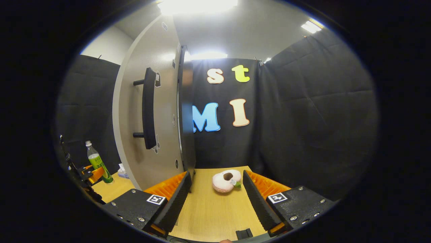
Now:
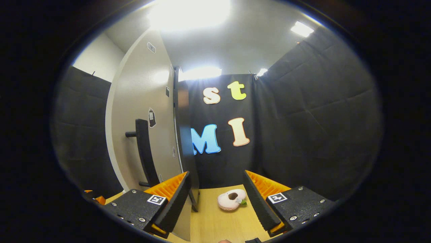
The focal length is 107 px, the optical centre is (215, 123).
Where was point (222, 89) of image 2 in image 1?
[226, 71]
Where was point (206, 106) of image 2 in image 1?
[209, 85]
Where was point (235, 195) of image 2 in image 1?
[230, 175]
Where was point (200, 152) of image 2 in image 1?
[200, 129]
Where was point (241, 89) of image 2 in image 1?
[245, 72]
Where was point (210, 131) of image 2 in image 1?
[211, 109]
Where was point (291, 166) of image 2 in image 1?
[288, 152]
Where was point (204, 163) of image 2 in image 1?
[202, 141]
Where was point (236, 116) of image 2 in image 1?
[238, 97]
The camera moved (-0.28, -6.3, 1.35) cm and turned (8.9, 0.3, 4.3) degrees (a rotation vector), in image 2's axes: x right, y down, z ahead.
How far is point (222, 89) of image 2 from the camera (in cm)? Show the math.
In image 1: (226, 71)
Lens distortion: too large to triangulate
Estimated depth ≈ 109.2 cm
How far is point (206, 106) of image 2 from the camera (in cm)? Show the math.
In image 1: (209, 85)
Lens distortion: too large to triangulate
Estimated depth ≈ 101.5 cm
